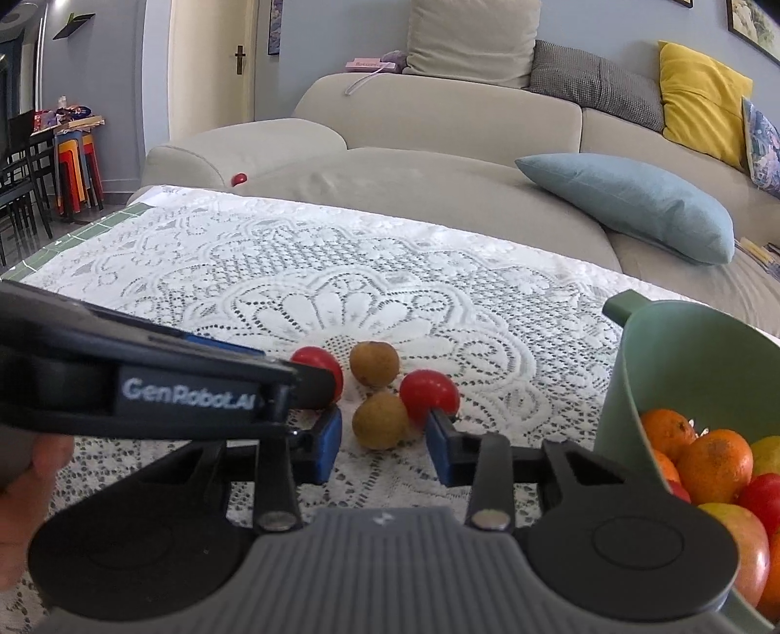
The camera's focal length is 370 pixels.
Q: Width of the yellow fruit near (380, 421) please.
A: Approximately 1.1 inches.
Q: Find the depth of the green bowl near (686, 357).
A: Approximately 6.2 inches.
Q: For the log: distance between the yellow fruit near (380, 421) and the blue cushion near (637, 199)?
A: Approximately 23.6 inches.
Q: What is the distance between the camera and the blue cushion near (637, 199)?
A: Approximately 19.1 inches.
